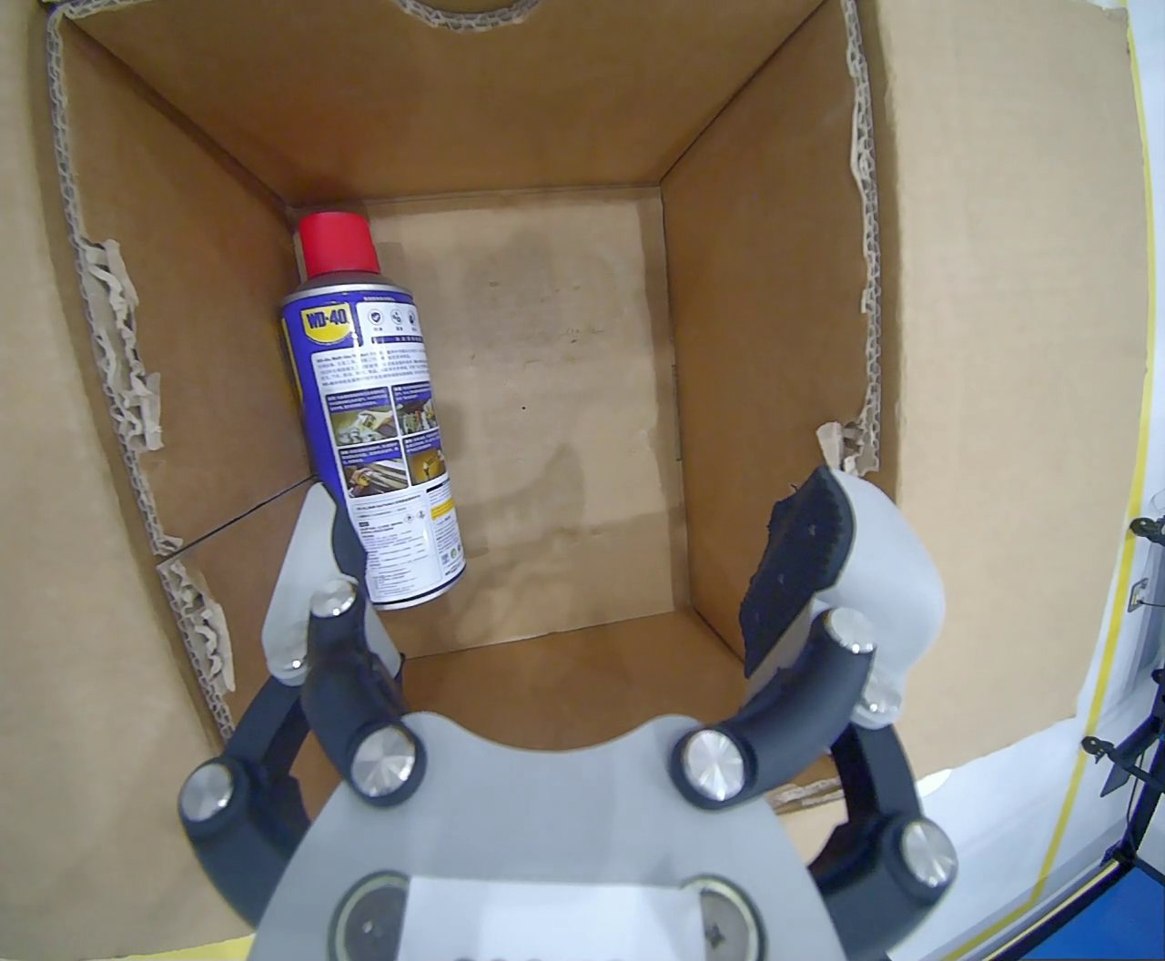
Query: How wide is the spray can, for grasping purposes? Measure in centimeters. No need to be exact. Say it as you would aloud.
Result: Six centimetres.
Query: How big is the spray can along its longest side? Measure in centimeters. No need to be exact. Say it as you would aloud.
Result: Nineteen centimetres.
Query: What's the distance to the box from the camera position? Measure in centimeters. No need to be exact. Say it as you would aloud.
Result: Seventeen centimetres.
